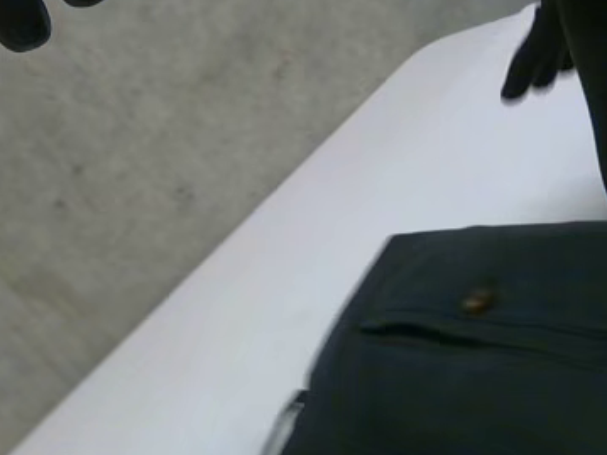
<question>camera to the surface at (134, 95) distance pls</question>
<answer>Somewhere near 71.3 centimeters.</answer>
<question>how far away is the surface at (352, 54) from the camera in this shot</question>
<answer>Maybe 89.2 centimeters.</answer>
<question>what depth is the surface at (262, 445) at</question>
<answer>It's 41.2 centimeters away.</answer>
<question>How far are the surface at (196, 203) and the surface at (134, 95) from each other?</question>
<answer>About 14.0 centimeters apart.</answer>
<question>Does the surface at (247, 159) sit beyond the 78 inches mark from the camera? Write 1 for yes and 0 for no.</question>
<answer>0</answer>
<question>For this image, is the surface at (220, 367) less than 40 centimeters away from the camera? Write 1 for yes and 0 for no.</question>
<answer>0</answer>
